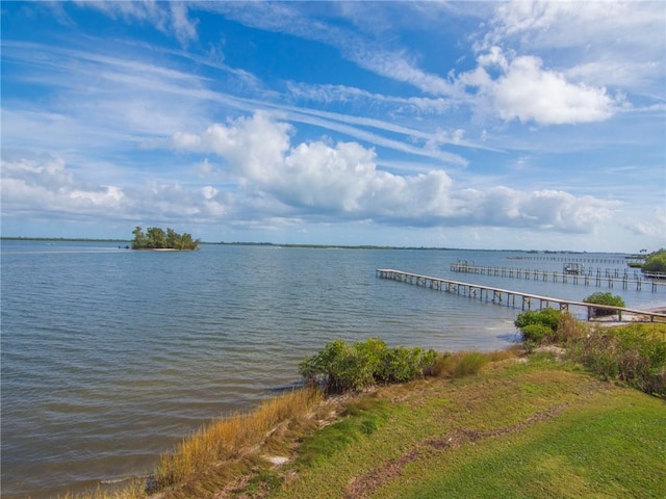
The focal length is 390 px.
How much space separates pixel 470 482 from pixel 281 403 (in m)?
4.86

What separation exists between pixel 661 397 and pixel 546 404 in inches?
121

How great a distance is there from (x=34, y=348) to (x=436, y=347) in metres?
16.7

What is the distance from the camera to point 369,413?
29.0ft

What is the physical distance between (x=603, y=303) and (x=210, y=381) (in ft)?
85.0

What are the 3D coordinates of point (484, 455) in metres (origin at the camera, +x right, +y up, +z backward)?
(2.58, -3.52, -6.69)

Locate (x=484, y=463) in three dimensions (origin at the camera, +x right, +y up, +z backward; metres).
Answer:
(2.48, -3.50, -6.44)

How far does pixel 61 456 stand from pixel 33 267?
6039 centimetres

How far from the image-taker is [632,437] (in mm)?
7207

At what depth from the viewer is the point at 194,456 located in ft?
23.2

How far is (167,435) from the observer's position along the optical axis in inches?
354

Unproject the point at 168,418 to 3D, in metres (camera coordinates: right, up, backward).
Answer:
(-4.13, -4.23, -9.83)

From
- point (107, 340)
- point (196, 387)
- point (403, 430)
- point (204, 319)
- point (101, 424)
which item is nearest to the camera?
point (403, 430)

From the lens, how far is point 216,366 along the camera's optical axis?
14.0 m

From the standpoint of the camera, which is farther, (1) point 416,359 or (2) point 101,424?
(1) point 416,359

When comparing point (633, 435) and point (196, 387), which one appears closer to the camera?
point (633, 435)

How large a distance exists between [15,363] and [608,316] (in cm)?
3201

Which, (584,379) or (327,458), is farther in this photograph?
(584,379)

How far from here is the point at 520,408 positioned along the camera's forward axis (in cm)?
875

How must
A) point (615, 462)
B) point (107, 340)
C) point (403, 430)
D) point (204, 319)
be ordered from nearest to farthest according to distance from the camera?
point (615, 462) → point (403, 430) → point (107, 340) → point (204, 319)

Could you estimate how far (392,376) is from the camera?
1183cm

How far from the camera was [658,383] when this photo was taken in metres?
9.91

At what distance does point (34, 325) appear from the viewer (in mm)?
19688
